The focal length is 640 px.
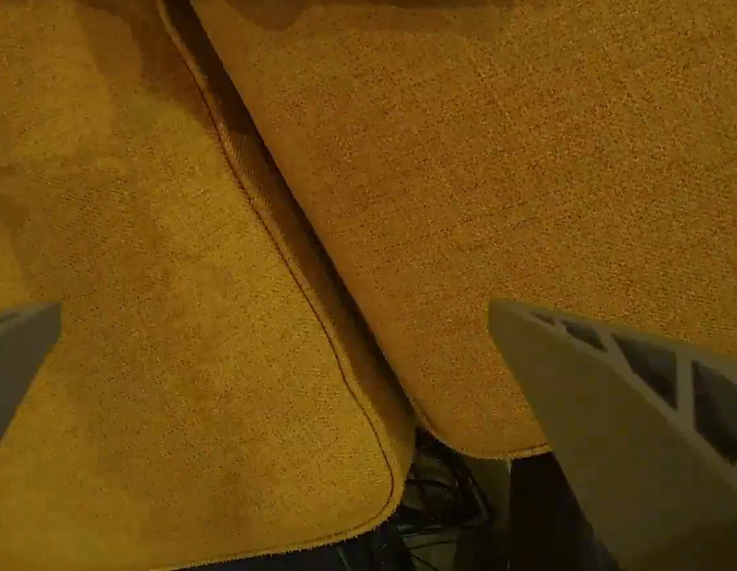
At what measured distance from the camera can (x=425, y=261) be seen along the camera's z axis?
303 millimetres

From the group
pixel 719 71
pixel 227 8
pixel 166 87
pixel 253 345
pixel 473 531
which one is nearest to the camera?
pixel 719 71

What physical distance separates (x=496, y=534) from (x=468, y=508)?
0.193 ft

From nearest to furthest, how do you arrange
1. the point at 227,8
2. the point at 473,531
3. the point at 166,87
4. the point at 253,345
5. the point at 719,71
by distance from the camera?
the point at 719,71 < the point at 227,8 < the point at 166,87 < the point at 253,345 < the point at 473,531

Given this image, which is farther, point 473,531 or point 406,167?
point 473,531

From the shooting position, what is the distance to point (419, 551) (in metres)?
1.039

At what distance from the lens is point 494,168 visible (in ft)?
0.894

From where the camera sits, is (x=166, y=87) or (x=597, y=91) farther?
(x=166, y=87)

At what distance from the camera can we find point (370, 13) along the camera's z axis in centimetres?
25.6

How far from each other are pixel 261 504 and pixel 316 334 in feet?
0.370

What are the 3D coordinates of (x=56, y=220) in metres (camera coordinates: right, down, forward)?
(-0.169, -0.030, 0.326)

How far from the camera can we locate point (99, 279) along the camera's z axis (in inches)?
13.25

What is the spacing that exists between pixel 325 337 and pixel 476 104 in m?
0.156

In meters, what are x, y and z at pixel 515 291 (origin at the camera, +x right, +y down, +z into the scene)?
(0.066, 0.004, 0.297)

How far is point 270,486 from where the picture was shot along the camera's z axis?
383mm

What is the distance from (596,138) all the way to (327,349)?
17.8 centimetres

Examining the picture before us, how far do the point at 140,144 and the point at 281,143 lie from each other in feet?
0.259

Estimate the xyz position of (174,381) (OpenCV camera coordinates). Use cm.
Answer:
(-10.7, 5.7, 35.7)

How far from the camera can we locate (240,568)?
119.6cm

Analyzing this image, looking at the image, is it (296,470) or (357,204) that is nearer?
(357,204)

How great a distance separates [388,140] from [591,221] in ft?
0.302

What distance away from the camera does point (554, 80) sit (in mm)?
251

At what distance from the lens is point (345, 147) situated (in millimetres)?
287
